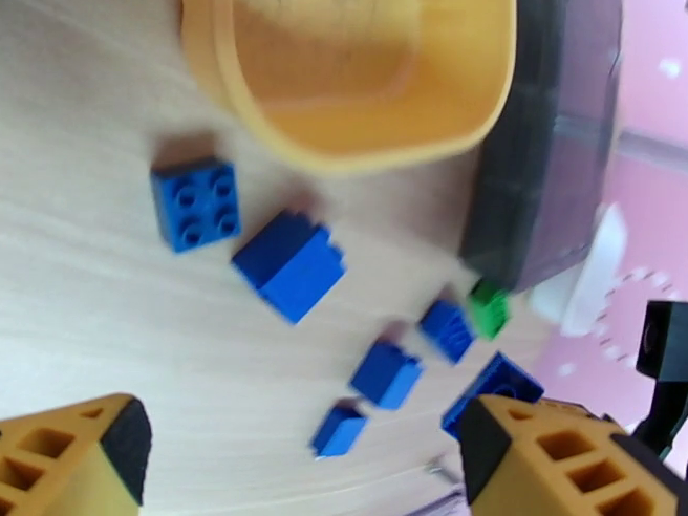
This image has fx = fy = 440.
Measured horizontally, which side edge of the photo is a longer distance from the green brick at pixel (x=488, y=302): left or right? left
In a left-right mirrored copy of the photo, which side of the green brick at pixel (x=488, y=302) is the blue brick at pixel (x=197, y=207) on, right or left? right
If a banner gradually covered the image from the top down, which of the blue brick at pixel (x=197, y=207) or the green brick at pixel (x=488, y=302) would be hidden first? the blue brick
